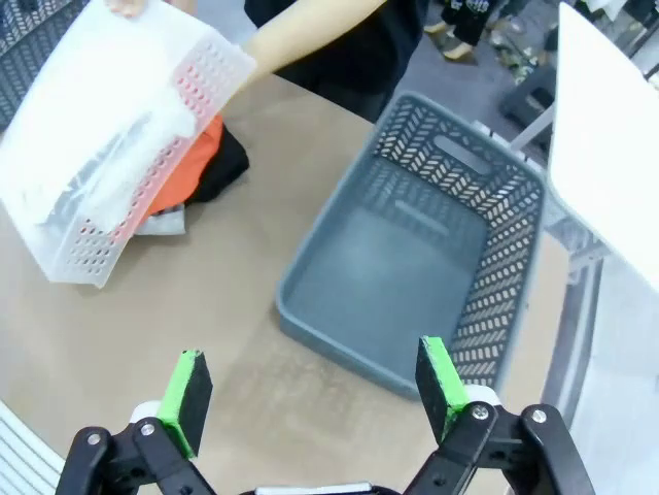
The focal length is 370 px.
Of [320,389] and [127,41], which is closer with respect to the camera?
[127,41]

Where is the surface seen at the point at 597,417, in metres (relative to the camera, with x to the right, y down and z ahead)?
(1.163, 0.687, 1.223)

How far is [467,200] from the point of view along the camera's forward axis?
0.504 meters

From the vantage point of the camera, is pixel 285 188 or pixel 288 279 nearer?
pixel 288 279

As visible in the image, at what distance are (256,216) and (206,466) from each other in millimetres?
296

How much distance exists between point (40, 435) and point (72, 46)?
1.416ft

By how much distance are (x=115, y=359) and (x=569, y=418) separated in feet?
5.837

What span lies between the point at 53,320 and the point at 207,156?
26.7 cm

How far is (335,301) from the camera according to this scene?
1.405ft

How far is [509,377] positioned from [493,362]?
0.486 ft

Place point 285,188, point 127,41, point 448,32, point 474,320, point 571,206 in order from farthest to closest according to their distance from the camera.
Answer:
point 448,32, point 571,206, point 285,188, point 474,320, point 127,41

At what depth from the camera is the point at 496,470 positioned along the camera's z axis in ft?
1.310

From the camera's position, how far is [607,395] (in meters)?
1.242

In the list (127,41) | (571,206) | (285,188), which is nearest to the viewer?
(127,41)

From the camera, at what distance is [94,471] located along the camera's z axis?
0.070 meters

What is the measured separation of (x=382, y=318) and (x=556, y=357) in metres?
1.471

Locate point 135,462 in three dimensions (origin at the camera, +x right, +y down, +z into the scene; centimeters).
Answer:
(-5.3, 5.5, 8.2)

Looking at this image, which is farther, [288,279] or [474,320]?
[474,320]

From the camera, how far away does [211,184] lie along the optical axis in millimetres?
415

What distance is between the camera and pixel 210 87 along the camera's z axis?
0.275 meters

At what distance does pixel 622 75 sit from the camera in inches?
37.10

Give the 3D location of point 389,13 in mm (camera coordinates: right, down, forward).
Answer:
(96, -394, 509)

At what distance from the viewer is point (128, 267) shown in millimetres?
392
